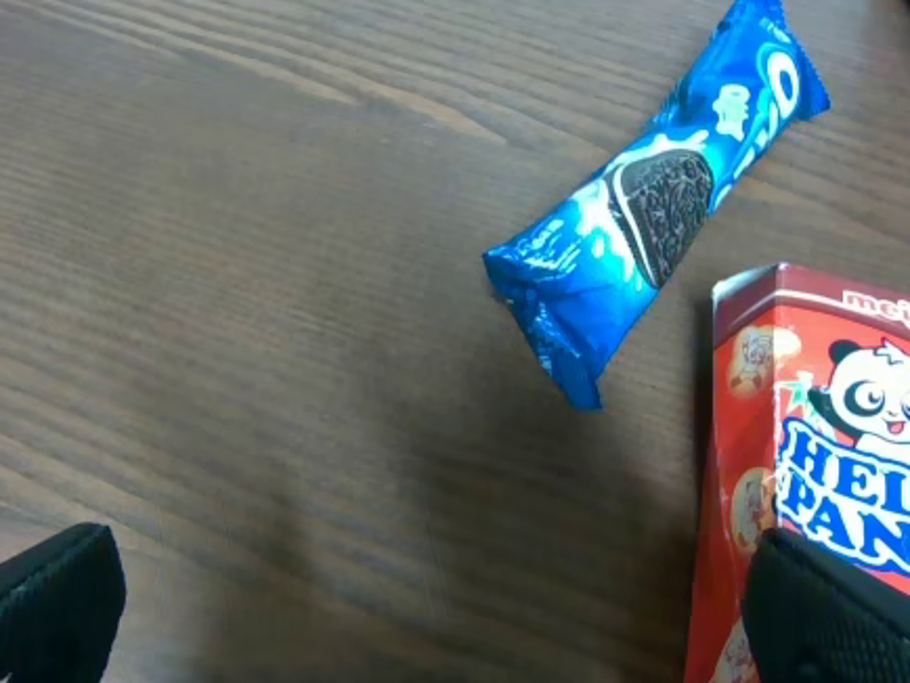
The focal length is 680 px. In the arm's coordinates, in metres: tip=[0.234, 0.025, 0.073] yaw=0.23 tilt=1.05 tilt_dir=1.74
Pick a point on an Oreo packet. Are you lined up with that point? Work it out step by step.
Oreo packet: at (579, 271)
Spot straight below the gripper: (387, 654)
Offset right in the image ≈ 0.047 m
Offset up in the image ≈ 0.090 m
Image right, in the arm's axes = (cos(yaw), sin(yaw)) = (cos(0.23), sin(0.23)) = (0.974, 0.228)
Image up, in the arm's axes = (-sin(yaw), cos(yaw)) = (-0.228, 0.974)
Move = offset right · image right + offset up · image up = 0.047 · (0.974, 0.228) + 0.090 · (-0.228, 0.974) = (0.025, 0.098) m
Goal = tip + move = (0.234, 0.025) + (0.025, 0.098) = (0.259, 0.123) m
Distance to move = √(0.025² + 0.098²) = 0.101 m
Lined up (within 0.02 m)? 0.101 ≥ 0.02, so no
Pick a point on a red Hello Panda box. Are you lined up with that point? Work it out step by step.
Red Hello Panda box: at (864, 455)
Spot straight below the gripper: (387, 654)
Offset right in the image ≈ 0.107 m
Offset up in the image ≈ 0.038 m
Image right, in the arm's axes = (cos(yaw), sin(yaw)) = (cos(0.23), sin(0.23)) = (0.974, 0.228)
Image up, in the arm's axes = (-sin(yaw), cos(yaw)) = (-0.228, 0.974)
Move = offset right · image right + offset up · image up = 0.107 · (0.974, 0.228) + 0.038 · (-0.228, 0.974) = (0.096, 0.061) m
Goal = tip + move = (0.234, 0.025) + (0.096, 0.061) = (0.330, 0.086) m
Distance to move = √(0.096² + 0.061²) = 0.114 m
Lined up (within 0.02 m)? 0.114 ≥ 0.02, so no
